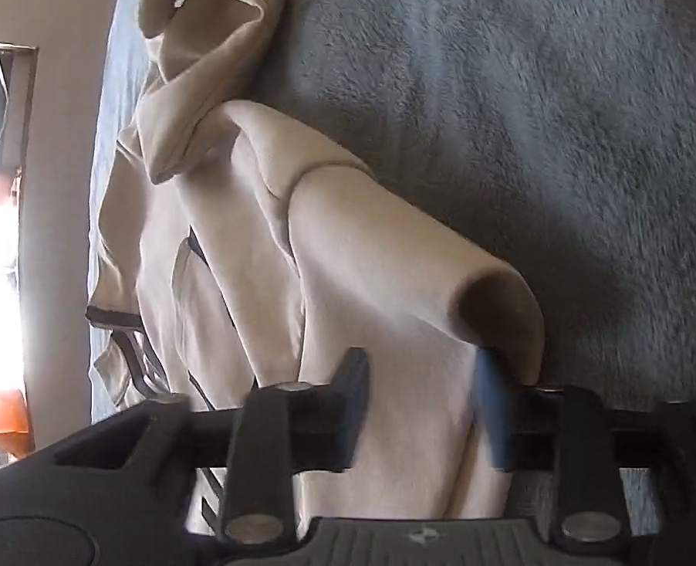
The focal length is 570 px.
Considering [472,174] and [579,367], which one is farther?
[472,174]

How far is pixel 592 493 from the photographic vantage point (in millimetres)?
65

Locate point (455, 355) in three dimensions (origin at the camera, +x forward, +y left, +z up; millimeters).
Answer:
(135, -25, -17)

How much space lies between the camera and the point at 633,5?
4.56 inches

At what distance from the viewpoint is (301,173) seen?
0.179m

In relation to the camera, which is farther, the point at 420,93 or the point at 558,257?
the point at 420,93

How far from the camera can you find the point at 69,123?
1.420 meters

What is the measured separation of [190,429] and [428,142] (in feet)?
0.418

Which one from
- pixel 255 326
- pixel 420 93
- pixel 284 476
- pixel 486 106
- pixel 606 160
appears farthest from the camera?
pixel 255 326

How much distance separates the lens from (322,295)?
0.172 meters

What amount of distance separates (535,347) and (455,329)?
0.069 feet

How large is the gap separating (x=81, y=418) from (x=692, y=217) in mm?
1908

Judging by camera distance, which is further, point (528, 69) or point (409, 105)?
point (409, 105)

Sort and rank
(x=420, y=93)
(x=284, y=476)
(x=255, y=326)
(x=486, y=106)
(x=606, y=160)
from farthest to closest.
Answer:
(x=255, y=326)
(x=420, y=93)
(x=486, y=106)
(x=606, y=160)
(x=284, y=476)

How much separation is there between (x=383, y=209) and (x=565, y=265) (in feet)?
0.162

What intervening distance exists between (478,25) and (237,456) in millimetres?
143

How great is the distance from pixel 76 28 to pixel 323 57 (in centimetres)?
144.5

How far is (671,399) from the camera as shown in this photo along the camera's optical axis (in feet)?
0.380

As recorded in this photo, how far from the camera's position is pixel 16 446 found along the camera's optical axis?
1.668 metres

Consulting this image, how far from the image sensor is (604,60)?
0.411 feet

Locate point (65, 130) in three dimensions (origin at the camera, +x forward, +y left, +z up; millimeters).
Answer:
(1423, 793, 397)

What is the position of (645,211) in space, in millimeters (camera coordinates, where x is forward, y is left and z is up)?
(118, -68, 16)

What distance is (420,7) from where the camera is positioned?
0.184 metres
